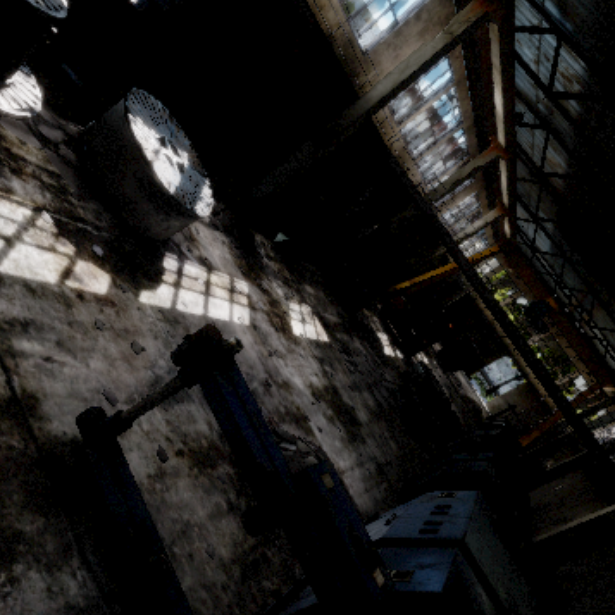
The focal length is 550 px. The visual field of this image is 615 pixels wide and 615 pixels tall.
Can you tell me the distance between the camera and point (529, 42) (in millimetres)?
21691

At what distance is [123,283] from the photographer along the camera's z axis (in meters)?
7.01

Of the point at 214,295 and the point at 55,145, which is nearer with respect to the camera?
the point at 55,145

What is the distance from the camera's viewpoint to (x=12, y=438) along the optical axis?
3.89 meters

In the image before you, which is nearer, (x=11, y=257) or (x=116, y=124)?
(x=11, y=257)

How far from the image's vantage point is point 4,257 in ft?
17.0

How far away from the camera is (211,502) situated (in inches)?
224

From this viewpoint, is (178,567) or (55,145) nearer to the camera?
(178,567)

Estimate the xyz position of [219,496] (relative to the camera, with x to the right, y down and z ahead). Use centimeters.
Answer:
(-100, 214, 589)

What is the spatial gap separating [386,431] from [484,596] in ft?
28.4

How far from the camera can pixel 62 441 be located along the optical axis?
433 cm

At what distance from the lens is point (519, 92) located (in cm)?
2597

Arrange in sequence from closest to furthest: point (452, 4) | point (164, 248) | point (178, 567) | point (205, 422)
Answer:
point (178, 567) < point (205, 422) < point (164, 248) < point (452, 4)

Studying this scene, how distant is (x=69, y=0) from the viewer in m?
12.3

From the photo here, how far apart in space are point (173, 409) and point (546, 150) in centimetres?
2599

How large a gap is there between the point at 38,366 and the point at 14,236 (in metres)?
1.70

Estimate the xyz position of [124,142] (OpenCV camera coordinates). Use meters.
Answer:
(-2.58, -2.26, 7.72)

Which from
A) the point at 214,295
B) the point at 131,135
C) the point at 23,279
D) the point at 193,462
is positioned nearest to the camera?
the point at 23,279

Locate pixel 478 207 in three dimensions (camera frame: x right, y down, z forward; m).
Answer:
(11.27, -6.48, 41.82)

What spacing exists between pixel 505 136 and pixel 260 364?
1844cm

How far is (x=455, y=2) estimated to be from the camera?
20392mm

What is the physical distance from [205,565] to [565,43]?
19.0 m

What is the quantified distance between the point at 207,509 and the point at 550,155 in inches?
1049
